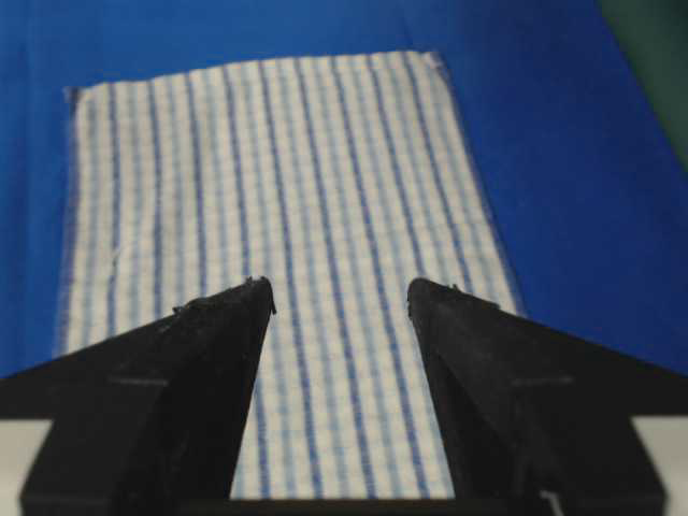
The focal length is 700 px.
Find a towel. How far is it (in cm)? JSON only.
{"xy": [316, 174], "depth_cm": 41.9}
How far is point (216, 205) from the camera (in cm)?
40.5
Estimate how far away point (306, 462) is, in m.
0.339
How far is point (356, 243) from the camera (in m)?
0.397
